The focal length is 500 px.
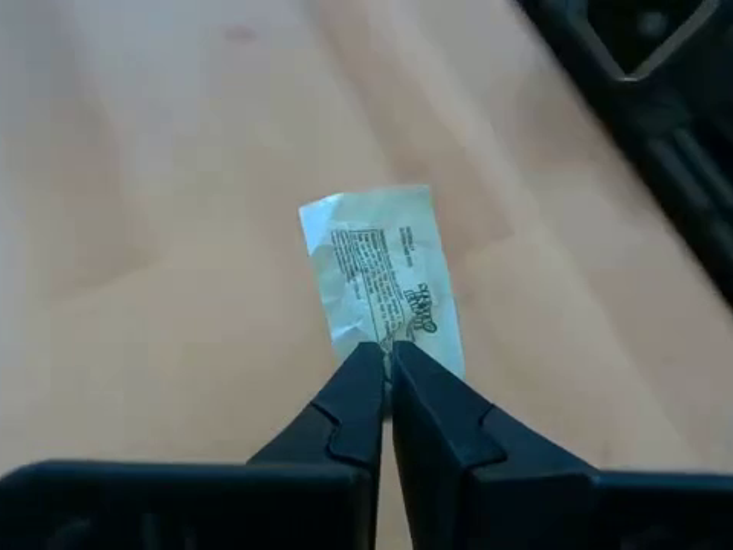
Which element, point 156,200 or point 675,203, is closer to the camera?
point 156,200

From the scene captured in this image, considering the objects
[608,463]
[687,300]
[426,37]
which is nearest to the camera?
[608,463]

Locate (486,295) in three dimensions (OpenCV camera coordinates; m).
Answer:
(0.043, 0.008, 0.186)

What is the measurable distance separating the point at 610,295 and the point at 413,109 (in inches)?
4.21

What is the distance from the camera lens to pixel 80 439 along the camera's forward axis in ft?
0.498

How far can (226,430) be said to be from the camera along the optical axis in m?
0.159

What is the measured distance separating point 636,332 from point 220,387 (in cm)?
15.1

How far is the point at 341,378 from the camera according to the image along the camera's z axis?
8.5cm

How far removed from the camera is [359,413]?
72 mm

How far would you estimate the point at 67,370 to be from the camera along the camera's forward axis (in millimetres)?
158

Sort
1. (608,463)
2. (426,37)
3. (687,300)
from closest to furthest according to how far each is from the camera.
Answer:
(608,463) < (687,300) < (426,37)

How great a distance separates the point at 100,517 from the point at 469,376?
153 mm

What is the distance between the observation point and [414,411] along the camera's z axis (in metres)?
0.077

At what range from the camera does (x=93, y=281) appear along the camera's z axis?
0.557 feet

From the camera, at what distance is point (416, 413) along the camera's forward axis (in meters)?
0.076

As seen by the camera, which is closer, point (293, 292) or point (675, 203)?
point (293, 292)

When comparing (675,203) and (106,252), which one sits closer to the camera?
(106,252)

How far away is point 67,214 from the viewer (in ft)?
0.580

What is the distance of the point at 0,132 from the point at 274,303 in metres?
0.132

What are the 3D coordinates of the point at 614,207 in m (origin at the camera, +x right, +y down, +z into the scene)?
(0.099, -0.027, 0.207)

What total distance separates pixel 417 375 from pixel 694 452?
0.143 m

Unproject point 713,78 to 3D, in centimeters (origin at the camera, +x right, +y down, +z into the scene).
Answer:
(12.5, -7.1, 19.0)

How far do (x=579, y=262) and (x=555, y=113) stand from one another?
0.068 metres
